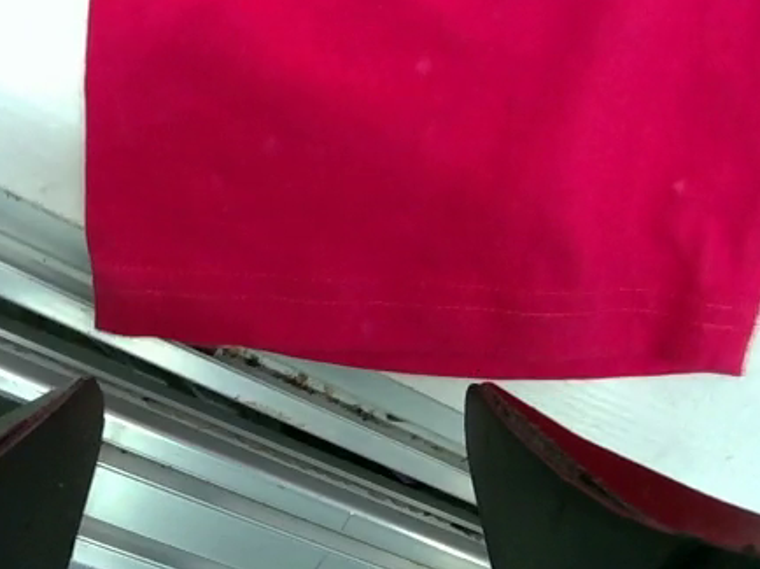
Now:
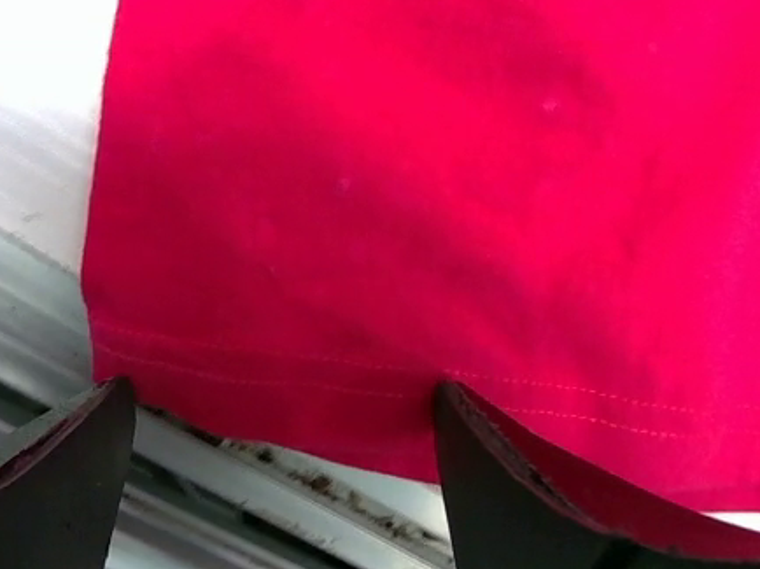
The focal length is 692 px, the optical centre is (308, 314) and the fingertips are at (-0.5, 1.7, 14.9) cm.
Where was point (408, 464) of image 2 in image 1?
[367, 358]
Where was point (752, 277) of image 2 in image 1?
[609, 184]
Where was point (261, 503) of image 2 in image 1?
[251, 396]
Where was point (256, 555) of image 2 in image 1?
[254, 441]
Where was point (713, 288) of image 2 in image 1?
[578, 196]
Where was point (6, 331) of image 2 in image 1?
[41, 278]
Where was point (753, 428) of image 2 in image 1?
[629, 306]
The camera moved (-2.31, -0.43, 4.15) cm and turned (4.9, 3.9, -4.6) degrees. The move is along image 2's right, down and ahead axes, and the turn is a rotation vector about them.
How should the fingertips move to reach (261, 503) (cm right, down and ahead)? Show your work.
In image 1: (251, 396)
Lens distortion: small
With the camera's turn undone = (251, 396) rotated by (-4.9, -3.9, 4.6) degrees = (193, 451)
Disparity in x = 193 - 261 = -68 px
Pixels from centre = 193 - 308 = -115 px
Depth = (focal length × move right - pixels from centre × move ahead) / disparity = (692 × (-2.31) - (-115) × 4.15) / (-68) = (-1598.52 - (-477.25)) / (-68) = -1121.27 / (-68) = 16.5 cm
Right of the camera = (x - centre x) × depth / focal length = (261 - 308) × 16.5 / 692 = -1.1 cm
Down from the camera = (y - centre y) × depth / focal length = (503 - 314) × 16.5 / 692 = 4.5 cm
From the fingertips = (right, down, depth) - fingertips = (-1.1, 4.5, 16.5) - (-0.5, 1.7, 14.9) = (-0.6, 2.8, 1.6) cm
Would closing now pinch that exact spot? no
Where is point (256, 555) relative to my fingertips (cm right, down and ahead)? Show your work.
In image 1: (254, 441)
Lens distortion: small
With the camera's turn undone = (254, 441) rotated by (-4.9, -3.9, 4.6) degrees = (192, 498)
Disparity in x = 192 - 256 = -64 px
Pixels from centre = 192 - 308 = -116 px
Depth = (focal length × move right - pixels from centre × move ahead) / disparity = (692 × (-2.31) - (-116) × 4.15) / (-64) = (-1598.52 - (-481.4)) / (-64) = -1117.12 / (-64) = 17.5 cm
Right of the camera = (x - centre x) × depth / focal length = (256 - 308) × 17.5 / 692 = -1.3 cm
Down from the camera = (y - centre y) × depth / focal length = (555 - 314) × 17.5 / 692 = 6.1 cm
From the fingertips = (right, down, depth) - fingertips = (-1.3, 6.1, 17.5) - (-0.5, 1.7, 14.9) = (-0.8, 4.4, 2.6) cm
Would closing now pinch that exact spot? no
